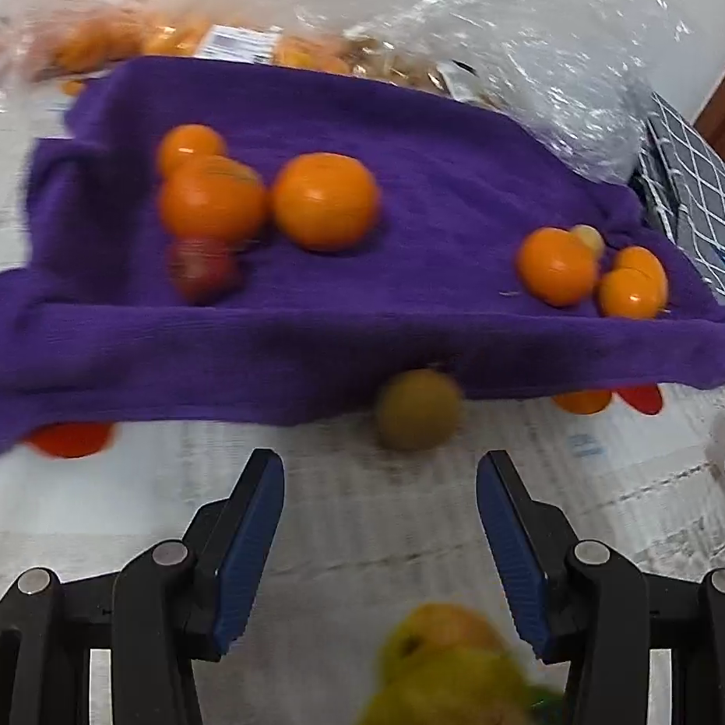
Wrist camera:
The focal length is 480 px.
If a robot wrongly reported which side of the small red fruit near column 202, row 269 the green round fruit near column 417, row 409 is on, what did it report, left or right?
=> left
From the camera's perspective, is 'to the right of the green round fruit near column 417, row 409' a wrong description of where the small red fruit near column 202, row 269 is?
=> yes
